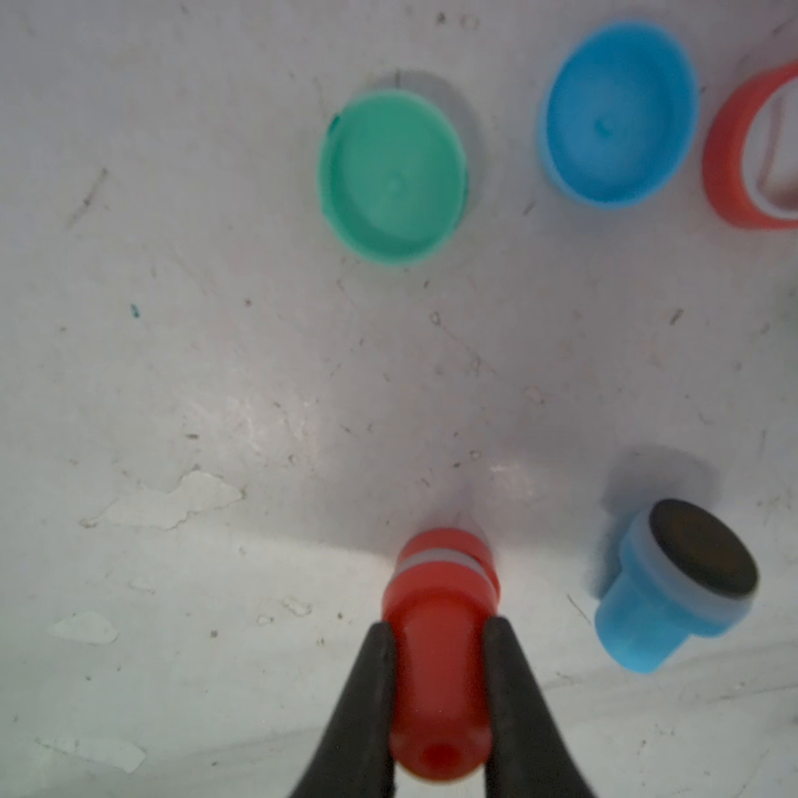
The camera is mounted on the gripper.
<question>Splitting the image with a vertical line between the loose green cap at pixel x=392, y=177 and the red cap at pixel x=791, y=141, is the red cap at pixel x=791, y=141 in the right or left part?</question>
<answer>Right</answer>
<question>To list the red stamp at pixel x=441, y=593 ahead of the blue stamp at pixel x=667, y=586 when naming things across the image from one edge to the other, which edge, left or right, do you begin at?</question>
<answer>Left</answer>
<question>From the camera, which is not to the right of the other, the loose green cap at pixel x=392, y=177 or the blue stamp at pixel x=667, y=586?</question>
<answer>The loose green cap</answer>
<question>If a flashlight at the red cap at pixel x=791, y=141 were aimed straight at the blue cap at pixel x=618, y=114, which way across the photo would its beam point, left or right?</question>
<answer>Left</answer>
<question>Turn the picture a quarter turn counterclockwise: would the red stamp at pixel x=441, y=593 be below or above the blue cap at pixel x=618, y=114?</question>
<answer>Below</answer>
